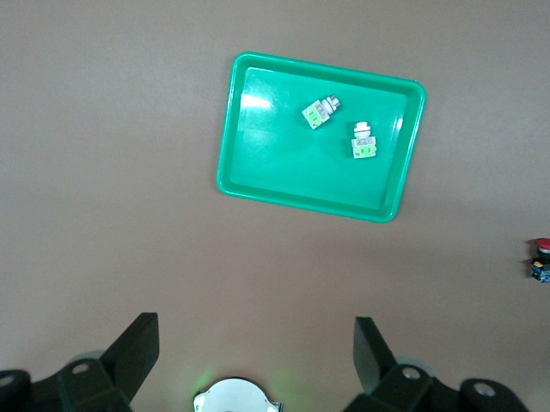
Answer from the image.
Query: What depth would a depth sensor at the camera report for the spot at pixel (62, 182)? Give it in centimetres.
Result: 64.8
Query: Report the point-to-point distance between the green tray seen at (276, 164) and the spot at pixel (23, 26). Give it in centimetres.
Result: 51.2
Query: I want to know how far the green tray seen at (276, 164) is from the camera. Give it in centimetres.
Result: 62.4
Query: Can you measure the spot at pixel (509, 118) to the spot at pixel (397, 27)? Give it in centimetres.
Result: 25.9
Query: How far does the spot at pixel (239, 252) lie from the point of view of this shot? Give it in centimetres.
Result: 66.5
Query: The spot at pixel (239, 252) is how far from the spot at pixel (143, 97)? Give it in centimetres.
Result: 34.3
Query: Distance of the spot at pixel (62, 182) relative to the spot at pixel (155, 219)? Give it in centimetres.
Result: 19.5
